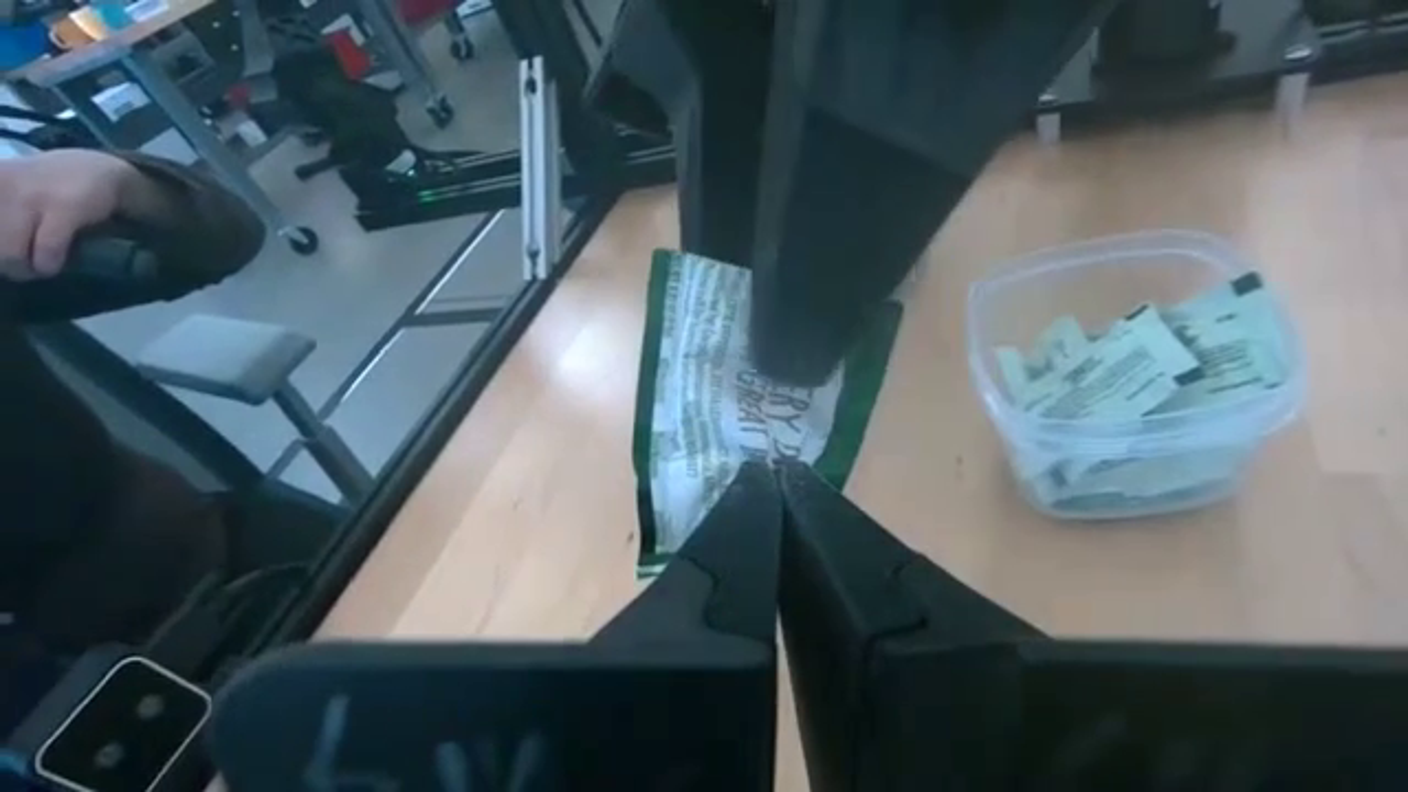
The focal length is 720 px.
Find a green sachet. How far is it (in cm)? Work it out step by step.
Location: (720, 416)
Endpoints: (637, 407), (855, 460)
Apparent size = √((855 - 637)² + (460 - 407)²) = 224 px
True size ≈ 3.6 cm
Distance = focal length · true size / apparent size = 720 · 3.6 / 224 = 11.6 cm
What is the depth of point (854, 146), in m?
0.100
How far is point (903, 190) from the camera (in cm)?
10.3
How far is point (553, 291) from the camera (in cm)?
49.8
